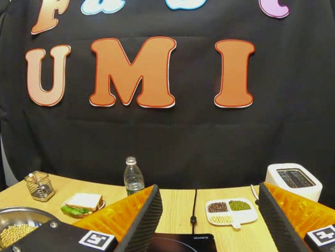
- Checking: how far is the spot at (228,54) from my camera right now (cm)?
- 71.9 centimetres
- Determine the distance from the spot at (228,54) to the spot at (268,106). Measure in cm.
- 29.1 centimetres
- what depth is the spot at (240,169) at
Measure in cm.
- 80.3 centimetres
- The spot at (133,0) — depth (cm)?
- 70.0 centimetres
